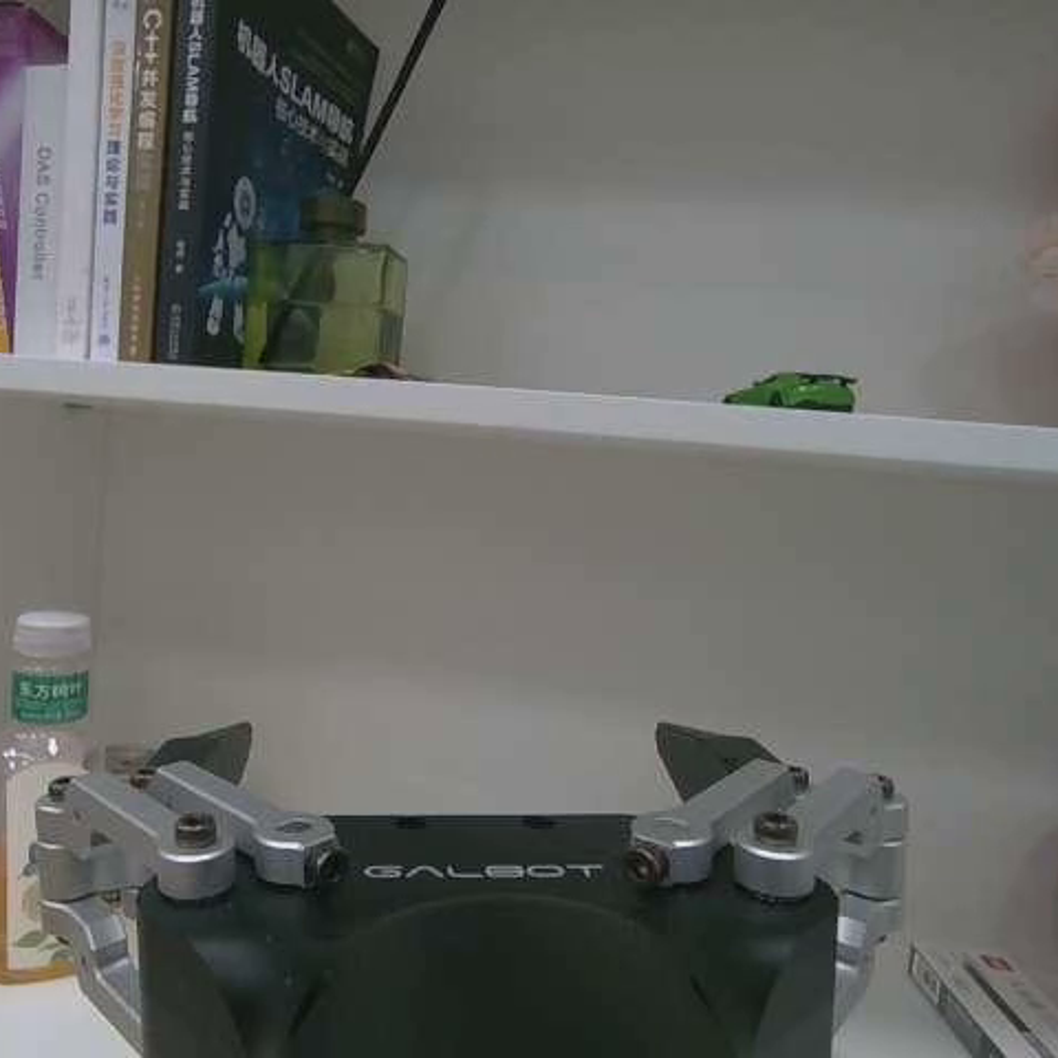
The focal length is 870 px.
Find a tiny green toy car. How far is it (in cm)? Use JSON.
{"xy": [812, 391], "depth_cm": 41.5}
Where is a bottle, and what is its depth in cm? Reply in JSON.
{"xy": [42, 748], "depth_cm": 47.2}
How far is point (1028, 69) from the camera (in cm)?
54.4
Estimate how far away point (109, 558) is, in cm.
69.6
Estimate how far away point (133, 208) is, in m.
0.47
